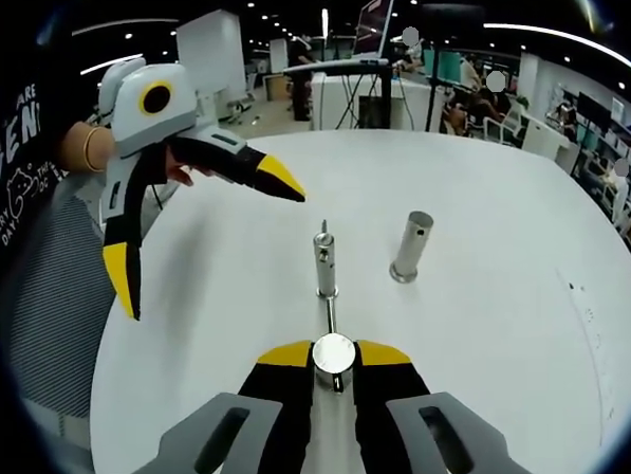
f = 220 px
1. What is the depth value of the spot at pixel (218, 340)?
Roughly 15.9 centimetres.
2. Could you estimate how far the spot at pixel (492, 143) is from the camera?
Close to 46.5 centimetres.
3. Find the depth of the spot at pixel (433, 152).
38.2 centimetres.
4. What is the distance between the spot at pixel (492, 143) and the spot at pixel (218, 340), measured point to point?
It's about 76.9 centimetres.
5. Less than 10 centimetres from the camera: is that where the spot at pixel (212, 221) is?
No
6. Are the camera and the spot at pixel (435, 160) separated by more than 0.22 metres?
Yes
